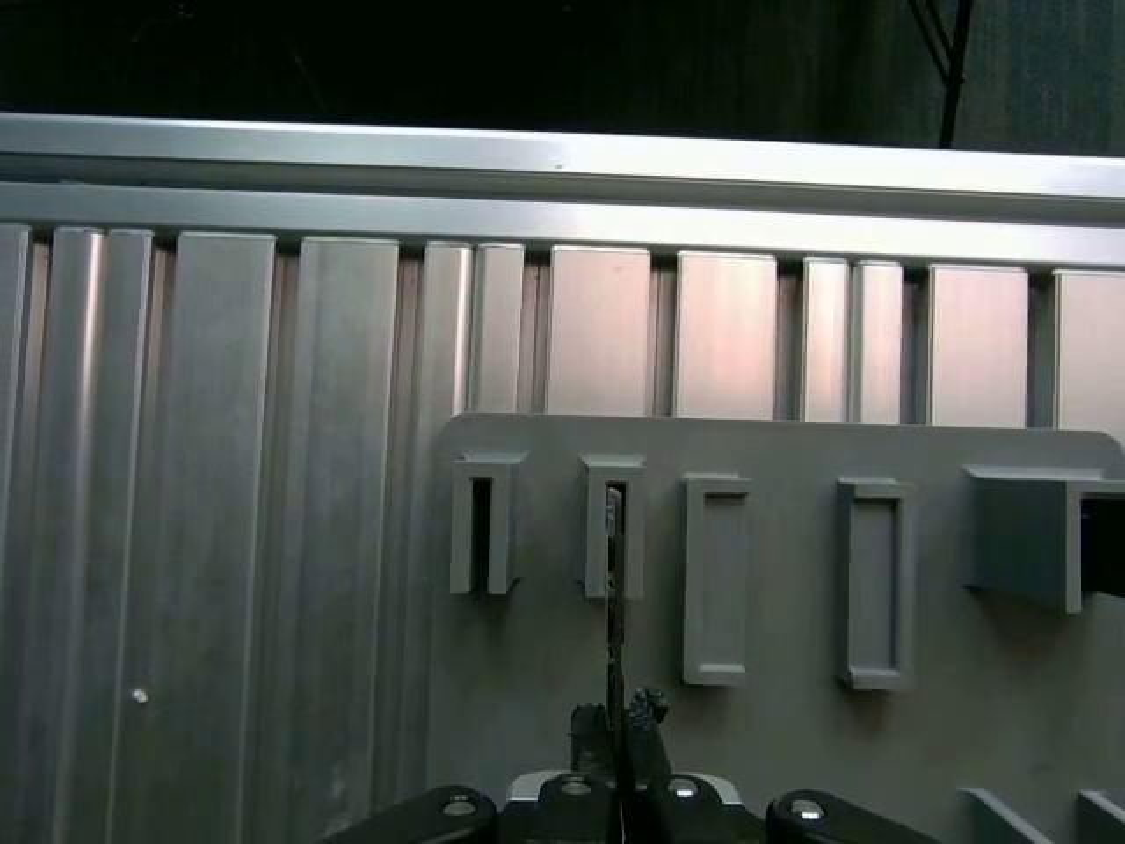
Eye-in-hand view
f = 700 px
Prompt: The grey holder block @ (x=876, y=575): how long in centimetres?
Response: 5.9

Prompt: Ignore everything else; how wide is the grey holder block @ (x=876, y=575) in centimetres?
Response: 2.1

